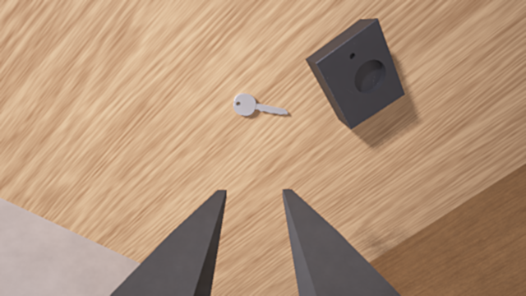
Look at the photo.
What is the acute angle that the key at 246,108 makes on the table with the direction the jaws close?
roughly 13 deg
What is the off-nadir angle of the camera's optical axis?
roughly 29 deg
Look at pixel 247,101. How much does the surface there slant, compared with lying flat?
roughly 0 deg
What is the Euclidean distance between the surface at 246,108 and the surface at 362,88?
roughly 10.0 centimeters
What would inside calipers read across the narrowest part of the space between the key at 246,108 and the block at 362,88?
roughly 3.7 centimeters
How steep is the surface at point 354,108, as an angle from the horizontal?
roughly 0 deg
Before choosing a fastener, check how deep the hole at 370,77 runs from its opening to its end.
roughly 0.6 centimeters
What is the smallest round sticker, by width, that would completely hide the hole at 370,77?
roughly 2.7 centimeters
